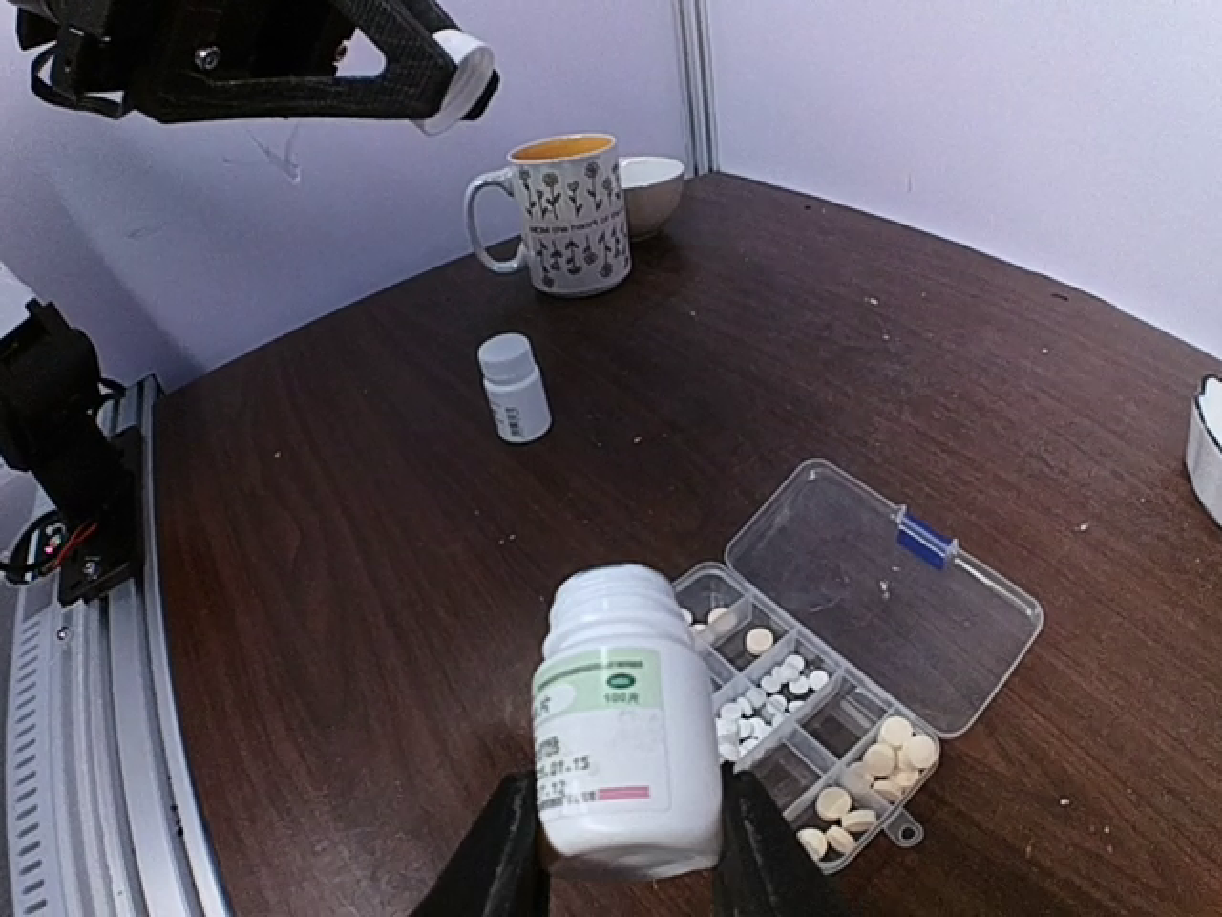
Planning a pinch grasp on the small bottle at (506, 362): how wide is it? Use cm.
around 3.2 cm
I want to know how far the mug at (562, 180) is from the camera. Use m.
around 0.450 m
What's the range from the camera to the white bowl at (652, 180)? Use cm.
around 58.8 cm
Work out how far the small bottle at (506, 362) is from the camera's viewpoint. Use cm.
around 34.4 cm
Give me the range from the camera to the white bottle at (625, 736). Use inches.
around 3.2 in
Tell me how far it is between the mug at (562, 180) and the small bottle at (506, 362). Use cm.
around 18.6 cm
